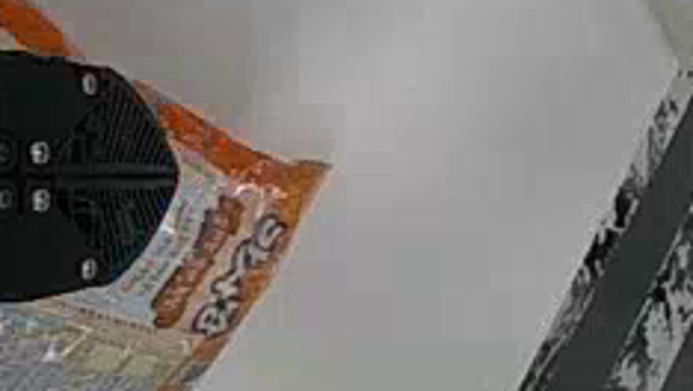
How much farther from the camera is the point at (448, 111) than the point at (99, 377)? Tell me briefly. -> Around 13.9cm, I think.
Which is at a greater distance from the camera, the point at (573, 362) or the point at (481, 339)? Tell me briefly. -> The point at (573, 362) is the farther one.
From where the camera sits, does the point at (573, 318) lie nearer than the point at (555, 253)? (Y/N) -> N.
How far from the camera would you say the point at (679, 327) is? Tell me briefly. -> Roughly 240.5cm.
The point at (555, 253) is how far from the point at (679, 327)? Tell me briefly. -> That's roughly 222.4cm.
